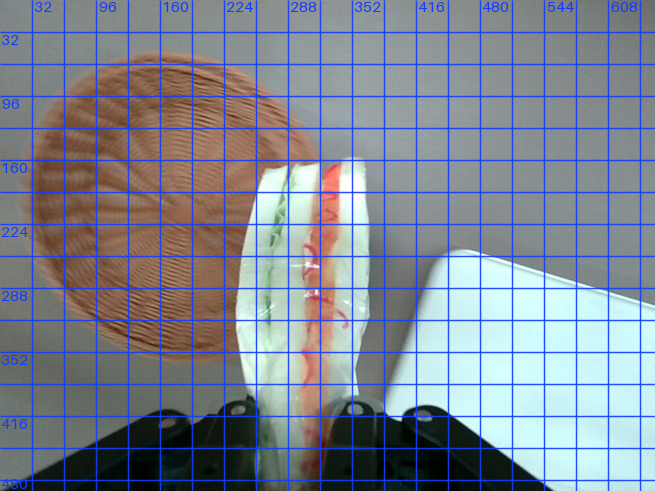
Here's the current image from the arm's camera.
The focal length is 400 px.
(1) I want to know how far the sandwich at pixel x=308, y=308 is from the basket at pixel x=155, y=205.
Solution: about 13.3 in
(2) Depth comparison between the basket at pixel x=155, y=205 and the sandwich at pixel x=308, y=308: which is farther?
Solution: the basket
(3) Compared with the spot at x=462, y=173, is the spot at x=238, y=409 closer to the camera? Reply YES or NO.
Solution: YES
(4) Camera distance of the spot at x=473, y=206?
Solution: about 16.7 in
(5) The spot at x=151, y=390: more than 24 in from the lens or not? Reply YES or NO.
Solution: NO
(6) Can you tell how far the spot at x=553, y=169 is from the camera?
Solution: about 16.4 in
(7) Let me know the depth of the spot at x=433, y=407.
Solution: about 4.6 in
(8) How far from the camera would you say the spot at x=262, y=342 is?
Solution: about 5.3 in
